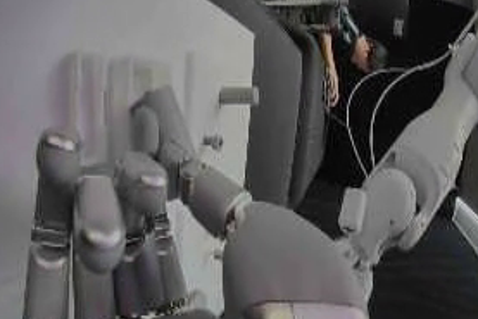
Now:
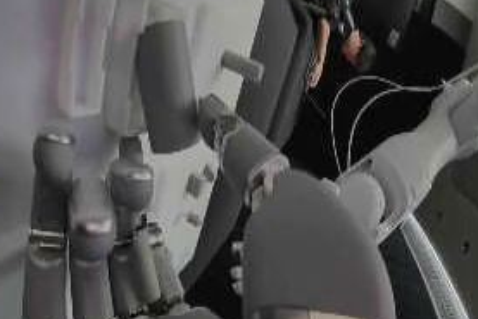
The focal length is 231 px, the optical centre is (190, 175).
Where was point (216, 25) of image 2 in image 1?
[207, 68]
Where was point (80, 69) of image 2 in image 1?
[86, 127]
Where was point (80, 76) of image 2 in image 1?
[87, 133]
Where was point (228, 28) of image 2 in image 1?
[221, 68]
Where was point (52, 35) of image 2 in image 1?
[61, 103]
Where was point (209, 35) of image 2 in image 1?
[202, 79]
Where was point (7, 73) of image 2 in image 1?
[29, 136]
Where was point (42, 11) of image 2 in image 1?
[51, 86]
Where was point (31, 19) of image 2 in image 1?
[43, 93]
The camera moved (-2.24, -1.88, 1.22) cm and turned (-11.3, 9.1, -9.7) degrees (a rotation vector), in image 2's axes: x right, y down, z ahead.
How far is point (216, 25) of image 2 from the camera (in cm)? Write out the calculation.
Match in image 1: (207, 68)
Lens distortion: too large to triangulate
Depth ≈ 19.7 cm
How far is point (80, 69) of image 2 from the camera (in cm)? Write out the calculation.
Match in image 1: (86, 127)
Lens distortion: too large to triangulate
Depth ≈ 10.3 cm
